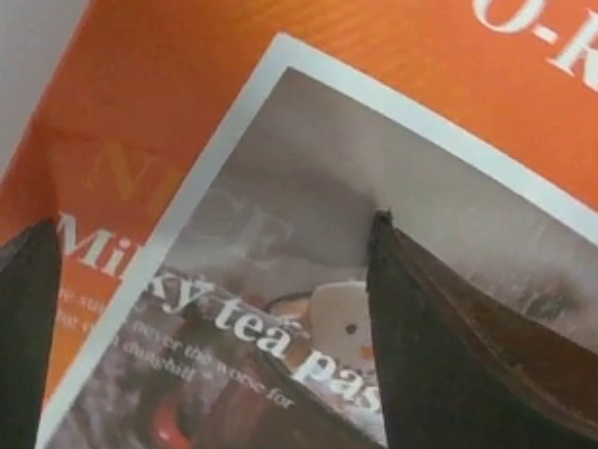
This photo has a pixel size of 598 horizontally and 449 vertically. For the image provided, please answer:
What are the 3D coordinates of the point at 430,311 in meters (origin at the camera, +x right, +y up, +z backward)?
(0.016, -0.011, -0.111)

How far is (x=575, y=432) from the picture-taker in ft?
0.227

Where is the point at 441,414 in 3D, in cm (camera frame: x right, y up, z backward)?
(1.7, -2.3, -10.5)

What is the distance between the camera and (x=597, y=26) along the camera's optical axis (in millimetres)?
135

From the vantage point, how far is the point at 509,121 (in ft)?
0.472

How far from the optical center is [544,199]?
15.0 centimetres

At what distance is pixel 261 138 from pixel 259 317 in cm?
3.7

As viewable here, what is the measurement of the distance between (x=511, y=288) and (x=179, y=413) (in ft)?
0.237

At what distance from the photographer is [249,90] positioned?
145 mm

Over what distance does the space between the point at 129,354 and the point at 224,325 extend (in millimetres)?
22

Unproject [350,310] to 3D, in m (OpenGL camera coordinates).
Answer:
(0.009, -0.016, -0.163)

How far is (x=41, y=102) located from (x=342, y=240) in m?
0.062

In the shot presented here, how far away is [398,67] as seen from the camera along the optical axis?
14.1 centimetres

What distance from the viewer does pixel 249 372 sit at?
0.171 m

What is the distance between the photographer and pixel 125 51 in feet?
0.477

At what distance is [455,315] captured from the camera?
0.105m

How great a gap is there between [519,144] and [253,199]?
0.047m

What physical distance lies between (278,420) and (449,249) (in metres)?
0.052
